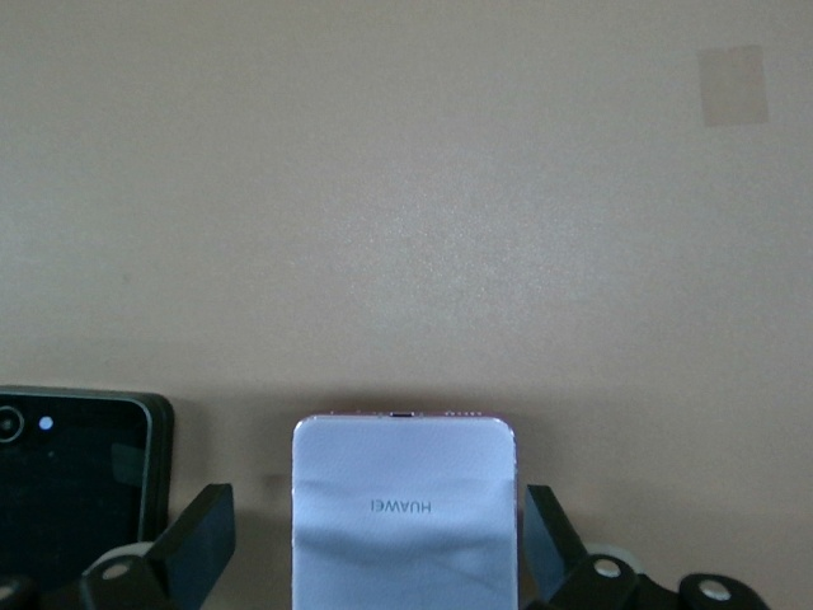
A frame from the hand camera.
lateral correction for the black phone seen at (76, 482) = left
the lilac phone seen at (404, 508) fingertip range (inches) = 0.7
